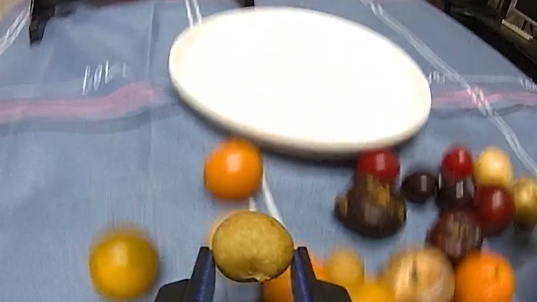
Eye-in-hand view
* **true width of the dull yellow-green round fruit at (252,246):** 2.8 cm
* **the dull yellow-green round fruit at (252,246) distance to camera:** 11.0 cm
